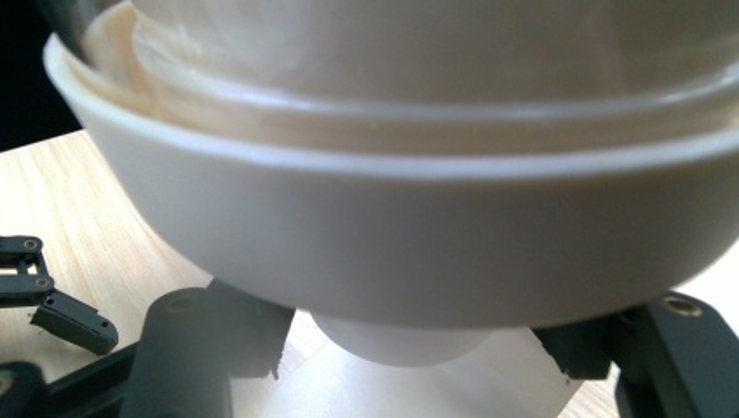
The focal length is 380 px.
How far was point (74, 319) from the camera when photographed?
0.19 meters

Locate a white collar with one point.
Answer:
(393, 253)

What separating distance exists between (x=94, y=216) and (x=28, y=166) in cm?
13.5

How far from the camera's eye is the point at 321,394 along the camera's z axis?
184 mm

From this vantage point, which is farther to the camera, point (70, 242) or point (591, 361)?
point (70, 242)

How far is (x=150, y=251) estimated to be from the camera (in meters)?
0.28

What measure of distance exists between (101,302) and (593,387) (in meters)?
0.30

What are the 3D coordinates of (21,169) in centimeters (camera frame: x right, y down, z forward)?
(-33.8, -3.8, 36.7)

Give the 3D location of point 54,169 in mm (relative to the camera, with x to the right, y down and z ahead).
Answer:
(-308, -38, 368)

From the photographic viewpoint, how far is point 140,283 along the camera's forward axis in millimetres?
254

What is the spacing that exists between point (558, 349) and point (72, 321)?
0.23 m

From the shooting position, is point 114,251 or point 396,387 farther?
point 114,251

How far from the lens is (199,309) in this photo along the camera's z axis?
0.214 feet

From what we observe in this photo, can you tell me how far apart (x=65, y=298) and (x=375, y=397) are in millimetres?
169

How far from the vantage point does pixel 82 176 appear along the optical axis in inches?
14.18

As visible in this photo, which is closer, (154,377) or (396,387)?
(154,377)

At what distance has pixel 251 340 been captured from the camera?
0.07m

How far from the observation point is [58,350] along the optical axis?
0.21 metres
